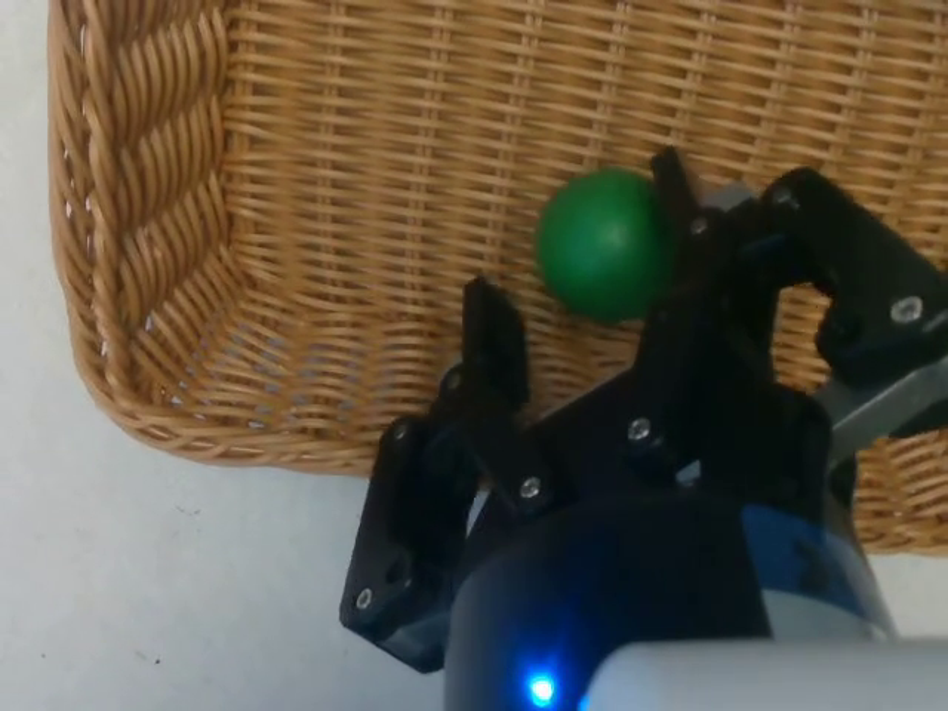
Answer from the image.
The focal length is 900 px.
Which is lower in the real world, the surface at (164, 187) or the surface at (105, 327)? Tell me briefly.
The surface at (164, 187) is lower.
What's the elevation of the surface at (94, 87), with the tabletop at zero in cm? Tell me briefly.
Its height is 6.3 cm.
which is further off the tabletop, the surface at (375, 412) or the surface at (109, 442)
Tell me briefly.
It's the surface at (375, 412).
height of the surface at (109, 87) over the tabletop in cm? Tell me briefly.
It's 6.0 cm up.
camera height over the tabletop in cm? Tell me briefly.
It's 29.3 cm up.
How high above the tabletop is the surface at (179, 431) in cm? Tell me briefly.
It's 5.8 cm up.
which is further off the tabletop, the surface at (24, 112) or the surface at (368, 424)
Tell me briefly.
The surface at (368, 424) is higher.
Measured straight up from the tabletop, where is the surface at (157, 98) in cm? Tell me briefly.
It's 4.4 cm up.
